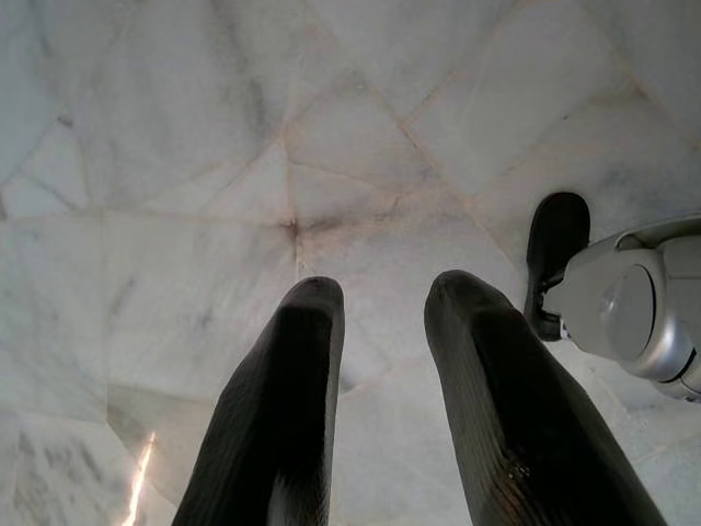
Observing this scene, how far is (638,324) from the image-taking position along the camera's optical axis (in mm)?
265

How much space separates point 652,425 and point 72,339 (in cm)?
100.4

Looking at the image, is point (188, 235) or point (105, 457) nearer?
point (188, 235)

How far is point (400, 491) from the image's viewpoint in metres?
0.720

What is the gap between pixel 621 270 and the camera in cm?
29.4

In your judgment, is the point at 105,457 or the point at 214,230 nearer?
the point at 214,230

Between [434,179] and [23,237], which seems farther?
[23,237]

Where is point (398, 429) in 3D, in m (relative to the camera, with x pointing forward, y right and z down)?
(0.705, 0.069, 0.266)

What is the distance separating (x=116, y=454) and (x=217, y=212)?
539 mm

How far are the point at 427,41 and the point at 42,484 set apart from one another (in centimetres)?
113.6

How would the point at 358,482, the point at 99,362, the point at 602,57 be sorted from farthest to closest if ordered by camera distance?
1. the point at 99,362
2. the point at 358,482
3. the point at 602,57

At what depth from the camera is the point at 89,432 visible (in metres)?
0.888

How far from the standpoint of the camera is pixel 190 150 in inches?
29.09

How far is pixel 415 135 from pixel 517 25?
0.646 ft

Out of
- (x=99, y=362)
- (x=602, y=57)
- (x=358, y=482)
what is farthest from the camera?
(x=99, y=362)

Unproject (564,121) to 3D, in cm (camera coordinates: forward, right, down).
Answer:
(60.7, 28.7, -19.0)

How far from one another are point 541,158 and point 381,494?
0.578m

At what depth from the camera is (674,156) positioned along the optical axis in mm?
582

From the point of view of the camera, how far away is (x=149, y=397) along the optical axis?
0.837m

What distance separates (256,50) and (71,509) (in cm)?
97.8

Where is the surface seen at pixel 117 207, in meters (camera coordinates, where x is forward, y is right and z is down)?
(0.804, -0.427, -0.096)

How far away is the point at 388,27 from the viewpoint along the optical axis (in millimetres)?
650

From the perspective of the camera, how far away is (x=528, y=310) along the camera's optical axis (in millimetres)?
610
